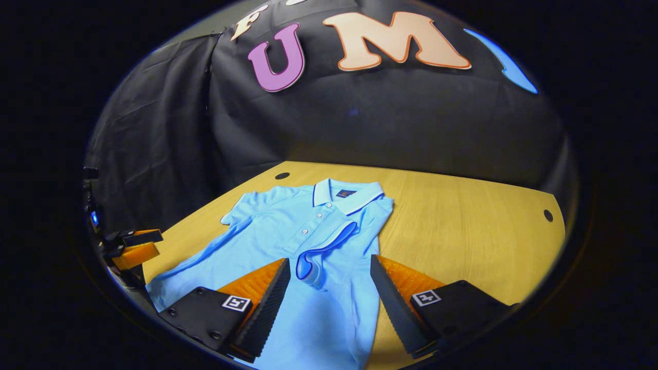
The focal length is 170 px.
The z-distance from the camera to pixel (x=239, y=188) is 52cm.
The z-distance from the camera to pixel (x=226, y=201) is 45cm.
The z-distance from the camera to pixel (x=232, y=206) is 41cm.
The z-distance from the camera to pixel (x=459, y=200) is 28cm.
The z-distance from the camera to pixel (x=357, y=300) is 15cm.
